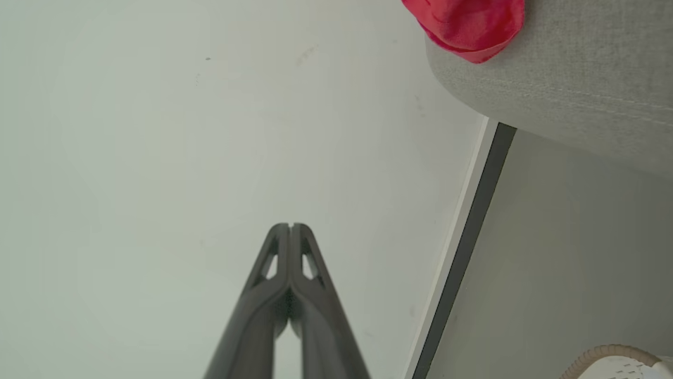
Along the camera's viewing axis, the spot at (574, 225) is 23 inches out.
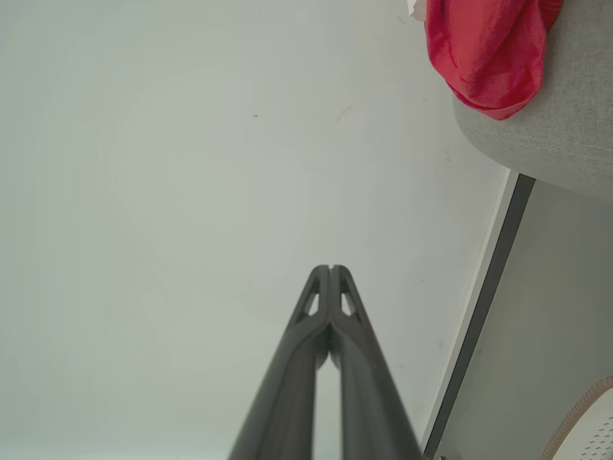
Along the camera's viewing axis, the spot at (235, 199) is 26 inches out.
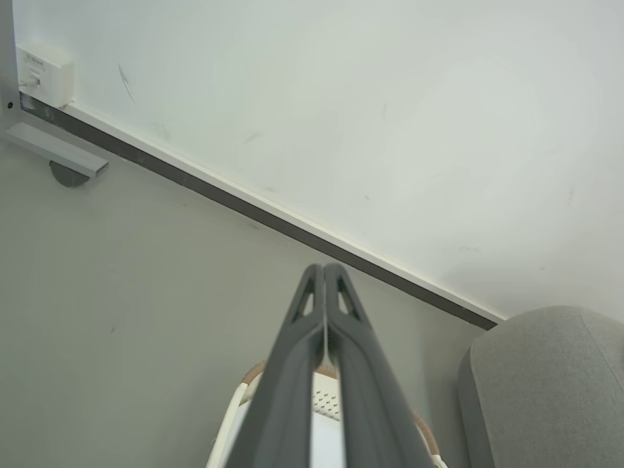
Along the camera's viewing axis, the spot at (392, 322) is 31 inches out.
